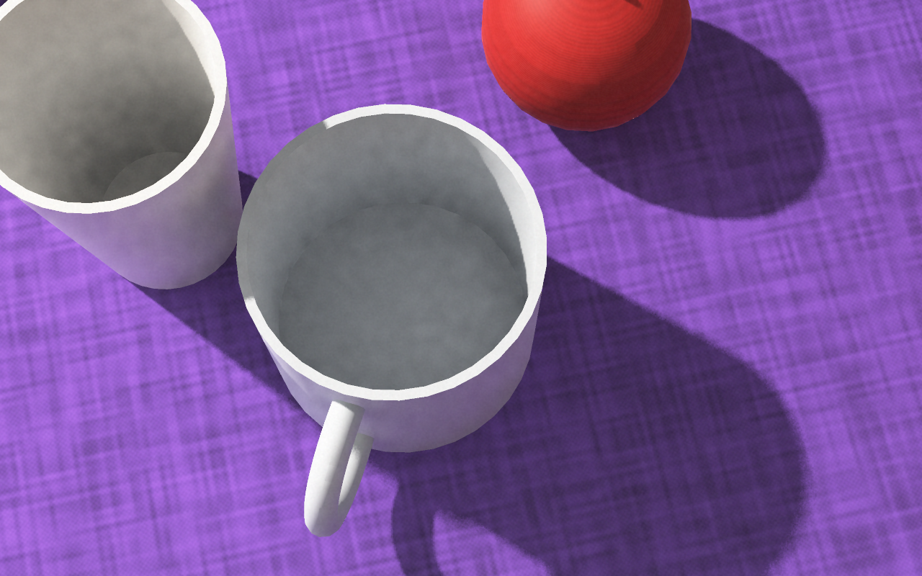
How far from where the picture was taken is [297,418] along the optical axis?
0.517 metres

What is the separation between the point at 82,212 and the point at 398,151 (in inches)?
4.36

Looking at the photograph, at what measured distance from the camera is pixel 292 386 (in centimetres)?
47.8

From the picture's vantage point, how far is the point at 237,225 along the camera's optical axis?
1.711 feet

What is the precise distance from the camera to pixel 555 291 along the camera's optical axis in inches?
20.84

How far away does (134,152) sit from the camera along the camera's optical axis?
1.751 feet

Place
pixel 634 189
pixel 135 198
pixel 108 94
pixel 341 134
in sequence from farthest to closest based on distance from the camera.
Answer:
pixel 634 189 → pixel 108 94 → pixel 341 134 → pixel 135 198

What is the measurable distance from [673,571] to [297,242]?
166 mm

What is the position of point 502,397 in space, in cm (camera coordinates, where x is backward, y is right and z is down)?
(-50.2, 1.4, 3.6)

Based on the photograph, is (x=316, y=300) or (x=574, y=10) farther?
(x=316, y=300)

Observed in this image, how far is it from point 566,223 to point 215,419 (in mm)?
139

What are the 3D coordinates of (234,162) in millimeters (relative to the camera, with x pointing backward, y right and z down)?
(-479, -71, -39)

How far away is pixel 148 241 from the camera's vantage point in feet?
1.506

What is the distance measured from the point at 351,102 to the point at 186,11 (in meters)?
0.121

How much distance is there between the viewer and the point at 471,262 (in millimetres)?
528

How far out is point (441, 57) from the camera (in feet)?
1.817
